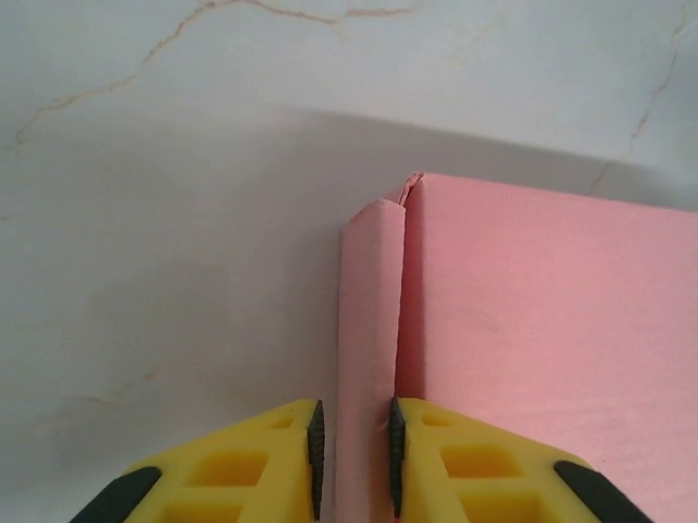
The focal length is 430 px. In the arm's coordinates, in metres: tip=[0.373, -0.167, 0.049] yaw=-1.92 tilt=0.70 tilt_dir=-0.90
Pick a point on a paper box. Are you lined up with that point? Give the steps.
Paper box: at (531, 311)
Going straight down, the gripper lands at: (356, 420)
Offset right in the picture ≈ 0.048 m
Offset up in the picture ≈ 0.023 m
Picture right, in the arm's axes = (cos(yaw), sin(yaw)) = (cos(-1.92), sin(-1.92)) = (-0.342, -0.940)
Picture up, in the arm's axes = (-sin(yaw), cos(yaw)) = (0.940, -0.342)
Move = offset right × picture right + offset up × picture up = 0.048 × (-0.342, -0.940) + 0.023 × (0.940, -0.342) = (0.005, -0.053) m
Goal = tip + move = (0.373, -0.167) + (0.005, -0.053) = (0.378, -0.220) m
Distance to move = √(0.005² + (-0.053)²) = 0.053 m
Lined up (within 0.02 m)? 0.053 ≥ 0.02, so no
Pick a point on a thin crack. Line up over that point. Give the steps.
Thin crack: at (61, 102)
Going straight down, the gripper lands at: (356, 420)
Offset right in the picture ≈ -0.065 m
Offset up in the picture ≈ 0.076 m
Picture right, in the arm's axes = (cos(yaw), sin(yaw)) = (cos(-1.92), sin(-1.92)) = (-0.342, -0.940)
Picture up, in the arm's axes = (-sin(yaw), cos(yaw)) = (0.940, -0.342)
Move = offset right × picture right + offset up × picture up = -0.065 × (-0.342, -0.940) + 0.076 × (0.940, -0.342) = (0.094, 0.035) m
Goal = tip + move = (0.373, -0.167) + (0.094, 0.035) = (0.467, -0.132) m
Distance to move = √(0.094² + 0.035²) = 0.100 m
Already lined up (within 0.02 m)? 0.100 ≥ 0.02, so no
